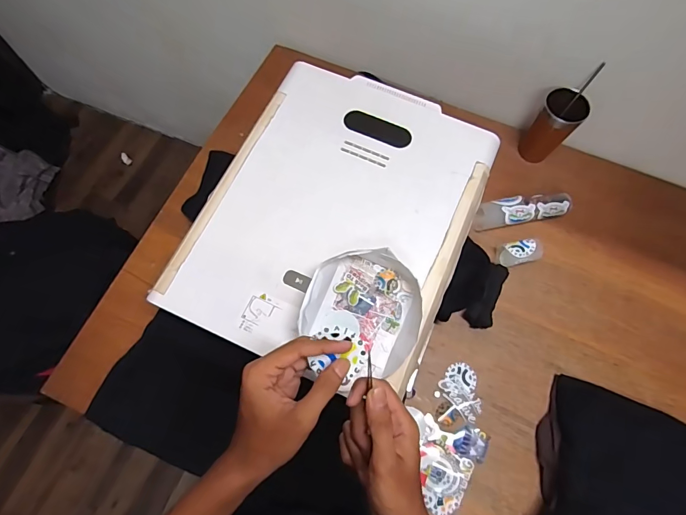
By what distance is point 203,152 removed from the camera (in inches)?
33.80

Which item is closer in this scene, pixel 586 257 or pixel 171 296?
pixel 171 296

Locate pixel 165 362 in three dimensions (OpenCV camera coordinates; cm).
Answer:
(-28.1, 16.5, 62.0)

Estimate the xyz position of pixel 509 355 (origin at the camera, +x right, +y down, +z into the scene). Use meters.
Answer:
(0.310, 0.182, 0.732)

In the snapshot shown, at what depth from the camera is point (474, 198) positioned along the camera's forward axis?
65.2 cm

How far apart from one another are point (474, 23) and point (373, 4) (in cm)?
24.1

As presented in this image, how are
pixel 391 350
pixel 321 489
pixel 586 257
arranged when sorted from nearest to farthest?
pixel 391 350 < pixel 321 489 < pixel 586 257

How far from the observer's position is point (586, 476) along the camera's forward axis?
2.070 ft

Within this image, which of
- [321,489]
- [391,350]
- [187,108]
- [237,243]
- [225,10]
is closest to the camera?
[391,350]

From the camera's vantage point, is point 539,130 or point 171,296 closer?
point 171,296

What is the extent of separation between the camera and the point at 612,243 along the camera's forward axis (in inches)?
32.59

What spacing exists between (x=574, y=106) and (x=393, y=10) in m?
0.468

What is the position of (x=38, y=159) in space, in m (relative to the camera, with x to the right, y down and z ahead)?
(-1.357, -0.435, 1.753)

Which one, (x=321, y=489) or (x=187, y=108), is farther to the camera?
(x=187, y=108)

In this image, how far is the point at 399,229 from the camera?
62.1cm

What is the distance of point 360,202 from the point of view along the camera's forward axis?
64.0cm

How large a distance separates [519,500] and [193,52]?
1960mm

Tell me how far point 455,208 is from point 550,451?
1.433 ft

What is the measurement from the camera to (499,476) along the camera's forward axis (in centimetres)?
66.8

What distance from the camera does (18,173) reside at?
1739mm

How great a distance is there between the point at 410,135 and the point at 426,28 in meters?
0.423

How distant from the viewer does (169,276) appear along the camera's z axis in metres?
0.605

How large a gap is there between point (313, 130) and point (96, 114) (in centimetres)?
165.0
